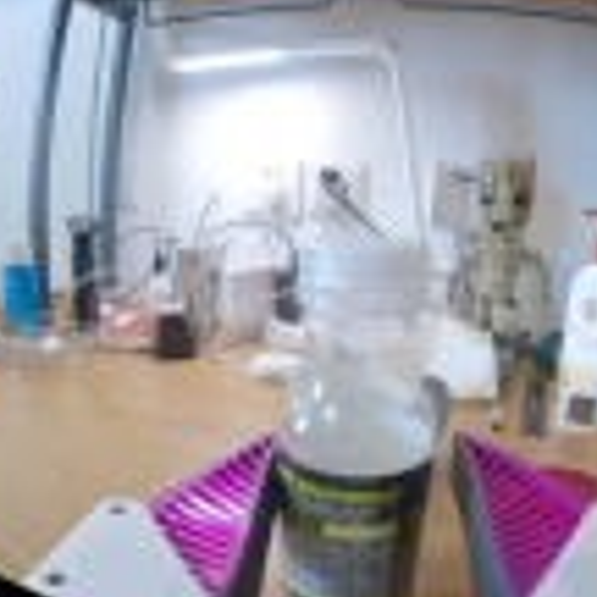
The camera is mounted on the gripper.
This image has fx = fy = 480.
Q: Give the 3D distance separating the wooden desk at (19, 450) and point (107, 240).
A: The direct distance between the wooden desk at (19, 450) and point (107, 240) works out to 52.1 centimetres.
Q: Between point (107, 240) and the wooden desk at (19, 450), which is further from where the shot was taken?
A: Looking at the wooden desk at (19, 450) and point (107, 240), the one further back is point (107, 240).
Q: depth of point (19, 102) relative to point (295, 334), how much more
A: In this image, point (19, 102) is behind point (295, 334) by roughly 25.4 centimetres.
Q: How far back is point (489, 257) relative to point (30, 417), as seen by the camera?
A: The distance from the camera to point (489, 257) minus the distance to point (30, 417) comes out to 13.0 centimetres.
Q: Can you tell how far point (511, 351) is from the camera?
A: Measured from the camera, point (511, 351) is 54.7 centimetres away.
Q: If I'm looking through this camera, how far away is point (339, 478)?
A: The range from the camera to point (339, 478) is 11.3 centimetres.
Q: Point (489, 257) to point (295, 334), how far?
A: The direct distance between point (489, 257) and point (295, 334) works out to 25.3 centimetres.
